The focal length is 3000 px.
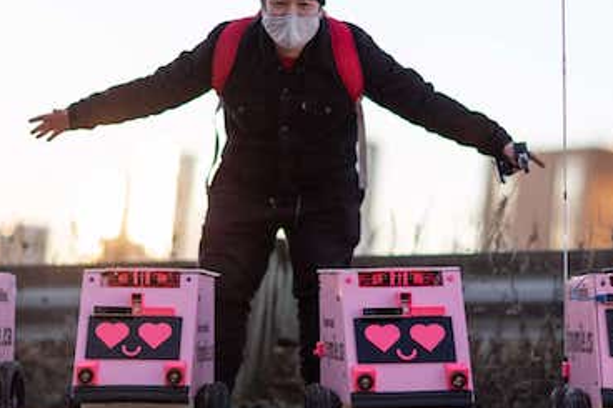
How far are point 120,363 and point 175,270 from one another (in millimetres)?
497

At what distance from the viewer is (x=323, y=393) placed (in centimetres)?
1100

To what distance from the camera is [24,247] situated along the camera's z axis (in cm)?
2033

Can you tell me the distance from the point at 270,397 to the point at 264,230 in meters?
4.75

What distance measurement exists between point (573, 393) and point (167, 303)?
5.36 ft

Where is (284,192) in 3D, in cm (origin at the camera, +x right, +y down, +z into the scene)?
(-9, -5, 1253)

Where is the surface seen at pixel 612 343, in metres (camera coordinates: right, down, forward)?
(1.12, 0.51, 10.99)

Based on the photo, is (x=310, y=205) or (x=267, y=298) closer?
(x=310, y=205)

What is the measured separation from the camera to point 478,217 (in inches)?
704

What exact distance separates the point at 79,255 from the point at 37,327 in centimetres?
174

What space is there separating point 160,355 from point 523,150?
5.74 ft

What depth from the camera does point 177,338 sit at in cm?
1148

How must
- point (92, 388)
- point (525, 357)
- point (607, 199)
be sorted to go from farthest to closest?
point (607, 199)
point (525, 357)
point (92, 388)

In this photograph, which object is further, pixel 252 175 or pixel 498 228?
pixel 498 228

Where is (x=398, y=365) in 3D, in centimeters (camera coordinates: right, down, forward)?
(34, 59, 1103)

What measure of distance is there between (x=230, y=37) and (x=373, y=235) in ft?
21.4

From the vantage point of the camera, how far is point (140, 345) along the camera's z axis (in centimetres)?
1146

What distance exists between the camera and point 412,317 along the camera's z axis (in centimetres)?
1115

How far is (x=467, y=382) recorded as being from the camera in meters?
11.1

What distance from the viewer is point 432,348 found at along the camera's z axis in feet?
36.4

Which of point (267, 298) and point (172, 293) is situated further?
point (267, 298)

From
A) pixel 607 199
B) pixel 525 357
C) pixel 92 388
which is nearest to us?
pixel 92 388

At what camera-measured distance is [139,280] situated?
11.6 m
